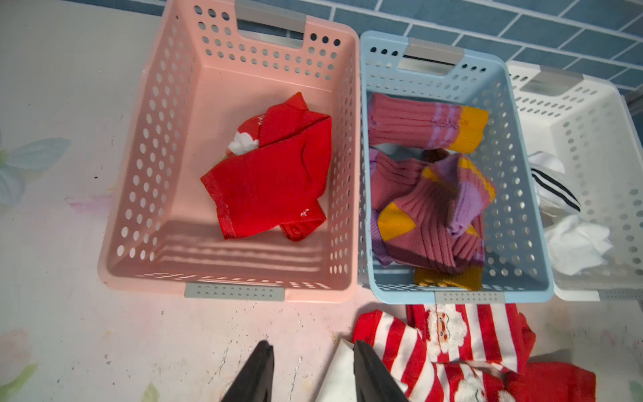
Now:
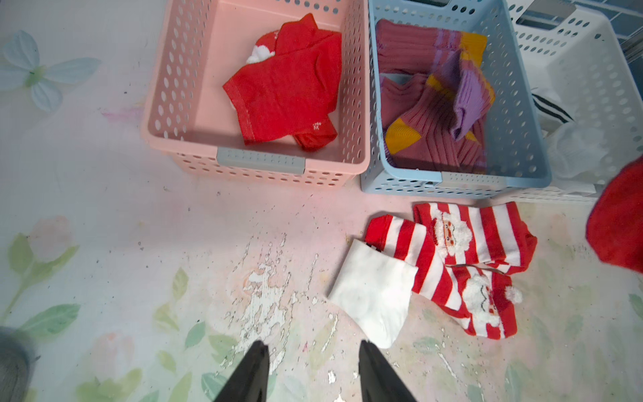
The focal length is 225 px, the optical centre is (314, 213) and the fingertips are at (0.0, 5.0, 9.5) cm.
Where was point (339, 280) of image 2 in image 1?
[323, 392]
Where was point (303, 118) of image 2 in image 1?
[288, 212]
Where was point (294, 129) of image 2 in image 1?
[278, 222]
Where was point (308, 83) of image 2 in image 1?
[294, 175]
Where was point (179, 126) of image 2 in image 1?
[150, 230]
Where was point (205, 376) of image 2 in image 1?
out of view
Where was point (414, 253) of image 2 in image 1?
[404, 355]
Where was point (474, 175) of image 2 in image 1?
[470, 293]
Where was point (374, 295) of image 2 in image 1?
out of view
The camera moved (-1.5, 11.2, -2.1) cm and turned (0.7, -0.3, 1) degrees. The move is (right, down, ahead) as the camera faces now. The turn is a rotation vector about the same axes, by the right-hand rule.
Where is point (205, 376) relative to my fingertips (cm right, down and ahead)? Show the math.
In image 1: out of view, so can't triangulate
Depth by eye ≈ 22.9 cm
Right of the camera ≈ -11.1 cm
Down from the camera ≈ 15.4 cm
From the fingertips = (right, down, depth) − fingertips = (-11.1, 15.4, 22.9) − (0.0, 5.0, 9.5) = (-11.1, 10.4, 13.4) cm
Would closing now pinch that exact spot? no
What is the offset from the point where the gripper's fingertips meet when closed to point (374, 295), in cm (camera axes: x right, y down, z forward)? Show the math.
In image 1: out of view, so can't triangulate
Depth by eye ≈ 25.4 cm
Right of the camera ≈ 6.8 cm
Down from the camera ≈ 8.5 cm
From the fingertips = (right, down, depth) − fingertips = (6.8, 8.5, 25.4) − (0.0, 5.0, 9.5) = (6.8, 3.5, 15.9) cm
Would closing now pinch that exact spot? no
